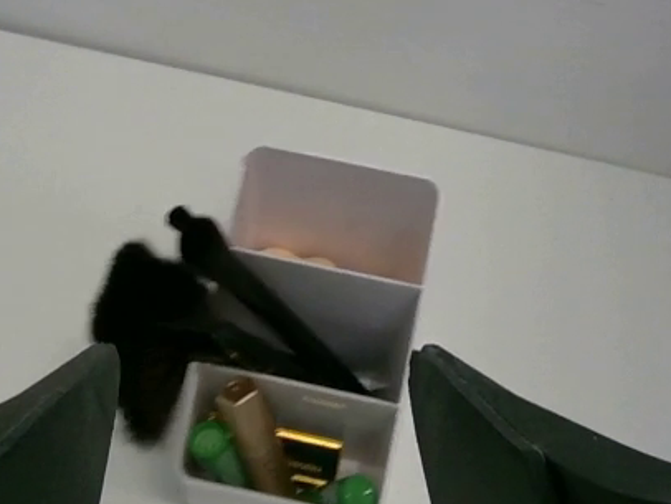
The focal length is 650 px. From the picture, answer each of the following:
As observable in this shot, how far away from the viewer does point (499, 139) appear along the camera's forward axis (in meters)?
0.53

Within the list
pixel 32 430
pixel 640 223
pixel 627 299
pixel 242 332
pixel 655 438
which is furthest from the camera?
pixel 640 223

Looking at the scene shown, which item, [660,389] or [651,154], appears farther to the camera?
[651,154]

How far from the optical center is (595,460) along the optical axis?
0.08 metres

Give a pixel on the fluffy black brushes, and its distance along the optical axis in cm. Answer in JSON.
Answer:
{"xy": [156, 309], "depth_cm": 25.1}

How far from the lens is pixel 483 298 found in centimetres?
44.2

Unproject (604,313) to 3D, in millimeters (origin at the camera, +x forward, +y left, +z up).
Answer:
(450, -178, -41)

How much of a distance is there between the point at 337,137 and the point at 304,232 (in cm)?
17.2

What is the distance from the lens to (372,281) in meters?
0.30

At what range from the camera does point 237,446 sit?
0.968 feet

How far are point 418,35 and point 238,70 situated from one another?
0.476 ft

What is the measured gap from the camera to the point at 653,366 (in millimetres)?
433

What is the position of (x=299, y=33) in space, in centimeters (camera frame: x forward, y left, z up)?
(48.3, 2.7, 16.1)

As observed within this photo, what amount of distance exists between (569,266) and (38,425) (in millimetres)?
427

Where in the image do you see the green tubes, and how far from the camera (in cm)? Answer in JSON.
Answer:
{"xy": [210, 443], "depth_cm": 29.0}

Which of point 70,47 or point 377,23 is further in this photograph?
point 70,47

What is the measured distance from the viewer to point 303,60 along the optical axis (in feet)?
1.64

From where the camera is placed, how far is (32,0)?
0.50 m

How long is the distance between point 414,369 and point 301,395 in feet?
0.51
